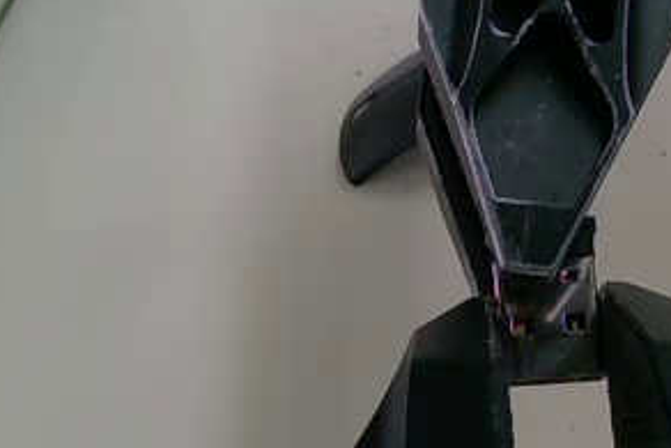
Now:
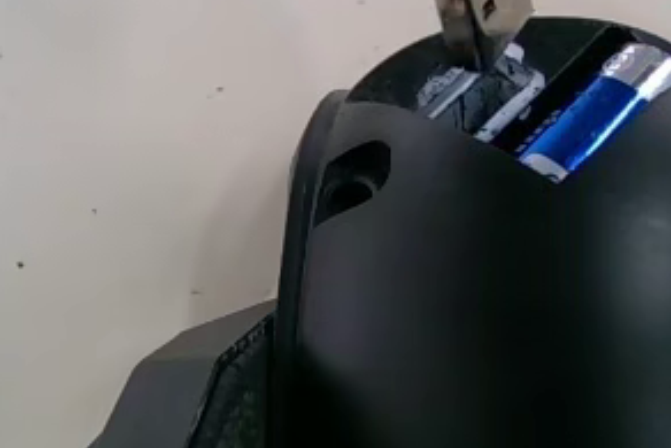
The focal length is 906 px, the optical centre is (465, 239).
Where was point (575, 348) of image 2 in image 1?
out of view
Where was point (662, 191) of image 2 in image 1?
out of view
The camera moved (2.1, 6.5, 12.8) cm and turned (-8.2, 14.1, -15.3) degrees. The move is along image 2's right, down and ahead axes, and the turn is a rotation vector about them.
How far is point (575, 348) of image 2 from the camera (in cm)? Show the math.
Same point in image 1: out of view, so can't triangulate
Depth ~ 8.1 cm
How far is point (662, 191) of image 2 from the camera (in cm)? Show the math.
Same point in image 1: out of view, so can't triangulate
Depth ~ 9.0 cm
